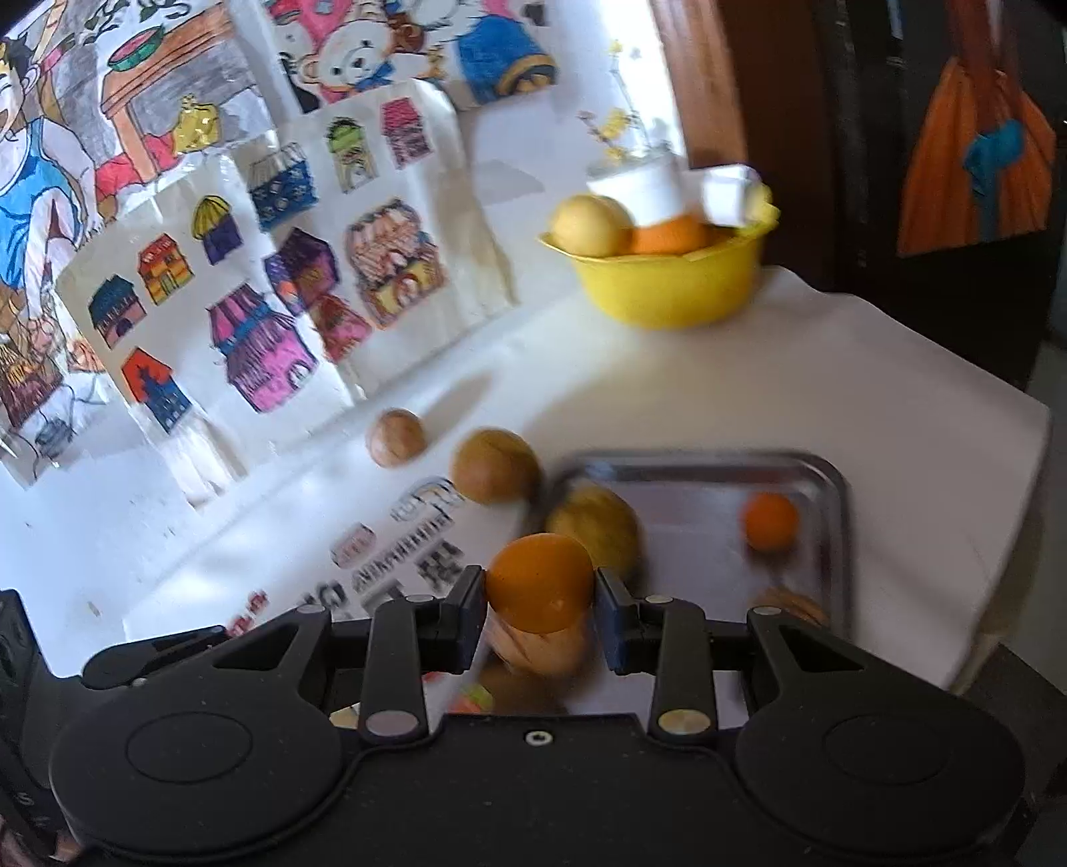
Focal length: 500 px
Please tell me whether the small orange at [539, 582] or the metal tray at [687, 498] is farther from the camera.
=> The metal tray.
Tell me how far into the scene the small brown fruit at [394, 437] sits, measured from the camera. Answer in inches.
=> ~15.6 inches.
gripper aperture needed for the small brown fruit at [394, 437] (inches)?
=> ~2.0 inches.
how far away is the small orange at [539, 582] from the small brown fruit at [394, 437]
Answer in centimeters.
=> ~29.5 centimeters.
